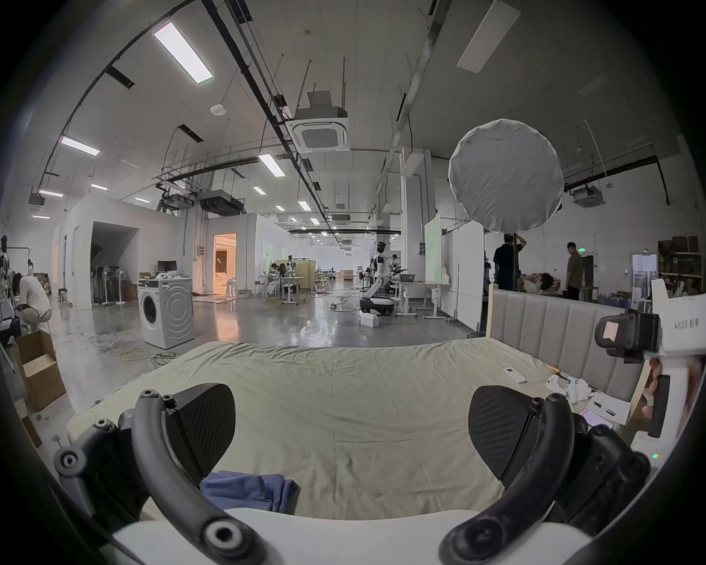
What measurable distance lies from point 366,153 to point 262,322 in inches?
243.43

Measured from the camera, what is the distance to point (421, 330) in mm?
3221

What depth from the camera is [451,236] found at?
3.896m

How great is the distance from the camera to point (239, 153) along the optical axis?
5.197m

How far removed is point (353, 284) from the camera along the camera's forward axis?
291.73 inches

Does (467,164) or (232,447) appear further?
(467,164)

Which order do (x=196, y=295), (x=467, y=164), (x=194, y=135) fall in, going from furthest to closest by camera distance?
(x=196, y=295), (x=194, y=135), (x=467, y=164)

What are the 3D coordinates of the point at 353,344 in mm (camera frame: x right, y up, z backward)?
(0, -791, -2641)

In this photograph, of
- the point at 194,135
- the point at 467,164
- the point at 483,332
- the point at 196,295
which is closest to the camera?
the point at 467,164

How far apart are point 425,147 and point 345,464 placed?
756.8 centimetres

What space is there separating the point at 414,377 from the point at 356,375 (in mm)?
260

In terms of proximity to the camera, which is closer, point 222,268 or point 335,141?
point 335,141

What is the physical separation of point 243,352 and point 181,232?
25.050ft

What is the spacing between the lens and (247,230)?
6.730 meters

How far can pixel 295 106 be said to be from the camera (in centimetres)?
398.3

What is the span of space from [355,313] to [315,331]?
1457 millimetres

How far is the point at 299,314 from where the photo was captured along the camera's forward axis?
14.309 ft

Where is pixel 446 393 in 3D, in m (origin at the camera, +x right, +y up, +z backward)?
(0.362, -0.427, -0.694)

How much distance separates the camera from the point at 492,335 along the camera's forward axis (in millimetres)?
1228

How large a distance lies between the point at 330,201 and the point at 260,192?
9.449 feet

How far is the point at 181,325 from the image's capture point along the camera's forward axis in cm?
202.6

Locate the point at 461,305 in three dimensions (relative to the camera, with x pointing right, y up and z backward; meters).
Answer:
(1.920, -0.391, -3.385)

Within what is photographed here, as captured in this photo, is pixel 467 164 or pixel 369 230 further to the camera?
pixel 369 230
